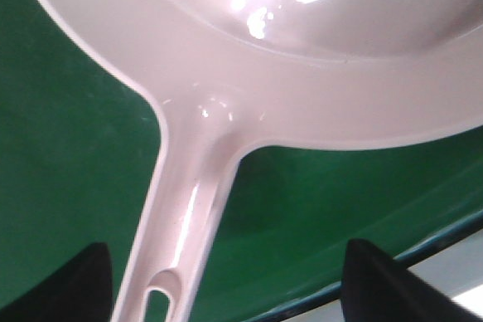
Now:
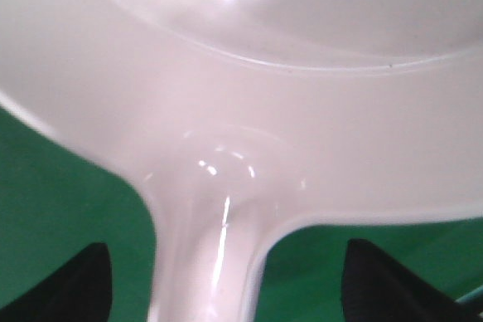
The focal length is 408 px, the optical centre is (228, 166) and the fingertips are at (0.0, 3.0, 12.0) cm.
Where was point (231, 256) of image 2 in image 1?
[209, 175]
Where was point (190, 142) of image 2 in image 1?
[196, 90]
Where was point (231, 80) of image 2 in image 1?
[230, 54]
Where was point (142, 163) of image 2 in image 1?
[163, 93]
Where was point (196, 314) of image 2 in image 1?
[177, 220]
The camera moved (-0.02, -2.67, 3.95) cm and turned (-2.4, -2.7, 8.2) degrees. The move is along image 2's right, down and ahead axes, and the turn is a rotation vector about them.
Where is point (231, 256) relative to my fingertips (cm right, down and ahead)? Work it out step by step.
Match in image 1: (209, 175)
Lens distortion: small
With the camera's turn undone = (209, 175) rotated by (2.4, 2.7, -8.2) degrees = (228, 159)
Disparity in y = 159 − 256 = -97 px
Pixels from centre = 159 − 166 = -7 px
Depth = (focal length × move down − pixels from centre × move ahead) ÷ disparity = (408 × (-2.67) − (-7) × 3.95) ÷ (-97) = (-1089.36 − (-27.65)) ÷ (-97) = -1061.71 ÷ (-97) = 10.9 cm
Right of the camera = (x − centre x) × depth ÷ focal length = (231 − 228) × 10.9 ÷ 408 = 0.1 cm
Down from the camera = (y − centre y) × depth ÷ focal length = (256 − 166) × 10.9 ÷ 408 = 2.4 cm
Offset = (right, down, depth) − fingertips = (0.1, 2.4, 10.9) − (0.0, 3.0, 12.0) = (0.1, -0.6, -1.1) cm
Is that point where the fingertips would close? yes
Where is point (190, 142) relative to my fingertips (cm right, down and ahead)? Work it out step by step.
Match in image 1: (196, 90)
Lens distortion: small
With the camera's turn undone = (196, 90) rotated by (2.4, 2.7, -8.2) degrees = (203, 77)
Disparity in y = 77 − 142 = -65 px
Pixels from centre = 77 − 166 = -89 px
Depth = (focal length × move down − pixels from centre × move ahead) ÷ disparity = (408 × (-2.67) − (-89) × 3.95) ÷ (-65) = (-1089.36 − (-351.55)) ÷ (-65) = -737.81 ÷ (-65) = 11.4 cm
Right of the camera = (x − centre x) × depth ÷ focal length = (190 − 228) × 11.4 ÷ 408 = -1.1 cm
Down from the camera = (y − centre y) × depth ÷ focal length = (142 − 166) × 11.4 ÷ 408 = -0.7 cm
Offset = (right, down, depth) − fingertips = (-1.1, -0.7, 11.4) − (0.0, 3.0, 12.0) = (-1.1, -3.7, -0.6) cm
Is that point where the fingertips would close? no
